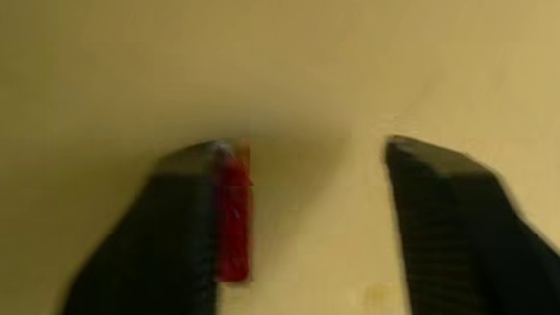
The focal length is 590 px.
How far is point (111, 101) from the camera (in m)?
0.09
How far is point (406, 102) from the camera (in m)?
0.12
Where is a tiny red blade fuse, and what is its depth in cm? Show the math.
Pixel: (235, 188)
Endpoints: (235, 147), (235, 282)
Size in the image = 282 - 147 = 135 px
Actual size ≈ 2.2 cm
Distance = focal length · actual size / size in the image = 590 · 2.2 / 135 = 9.6 cm
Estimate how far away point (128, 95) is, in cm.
8.8
